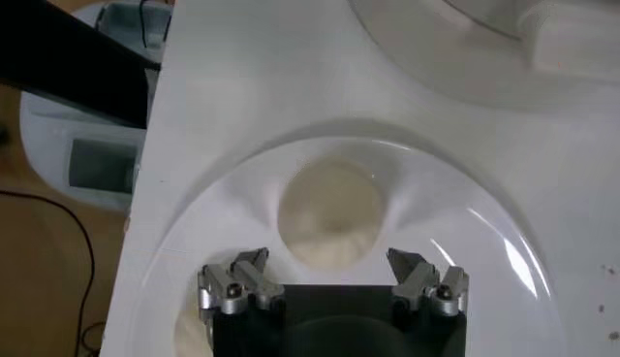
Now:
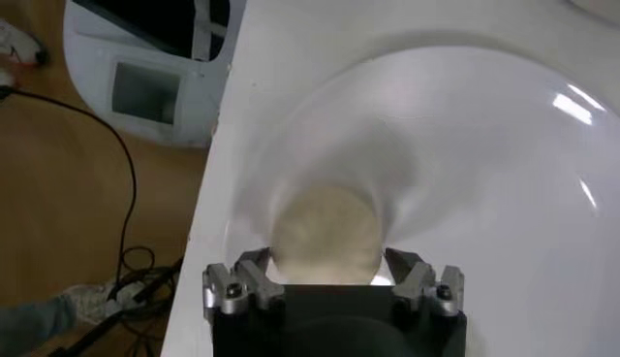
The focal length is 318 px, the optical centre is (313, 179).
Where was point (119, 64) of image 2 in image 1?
[76, 140]
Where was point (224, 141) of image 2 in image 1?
[135, 236]
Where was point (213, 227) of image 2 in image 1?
[128, 322]
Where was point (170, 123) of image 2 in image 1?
[129, 193]
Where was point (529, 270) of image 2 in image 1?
hidden
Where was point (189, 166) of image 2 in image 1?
hidden
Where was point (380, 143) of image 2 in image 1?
[279, 225]
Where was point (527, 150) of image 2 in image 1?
[413, 219]
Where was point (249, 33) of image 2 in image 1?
[155, 133]
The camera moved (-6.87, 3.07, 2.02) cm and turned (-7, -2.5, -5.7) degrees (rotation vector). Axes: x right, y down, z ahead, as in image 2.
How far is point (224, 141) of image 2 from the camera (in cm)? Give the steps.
Match in image 1: (135, 236)
Lens distortion: small
Without the rotation = (135, 236) rotated by (7, 2.5, 5.7) degrees = (152, 179)
Disparity in x = 152 − 224 = -72 px
Pixels from centre = 152 − 313 = -161 px
Depth = (focal length × move right − pixels from centre × move ahead) ÷ disparity = (318 × (-6.87) − (-161) × 2.02) ÷ (-72) = (-2184.66 − (-325.22)) ÷ (-72) = -1859.44 ÷ (-72) = 25.8 cm
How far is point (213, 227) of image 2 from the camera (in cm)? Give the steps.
Match in image 1: (128, 322)
Lens distortion: small
Without the rotation = (128, 322) rotated by (7, 2.5, 5.7) degrees = (143, 258)
Disparity in x = 143 − 213 = -70 px
Pixels from centre = 143 − 313 = -170 px
Depth = (focal length × move right − pixels from centre × move ahead) ÷ disparity = (318 × (-6.87) − (-170) × 2.02) ÷ (-70) = (-2184.66 − (-343.4)) ÷ (-70) = -1841.26 ÷ (-70) = 26.3 cm
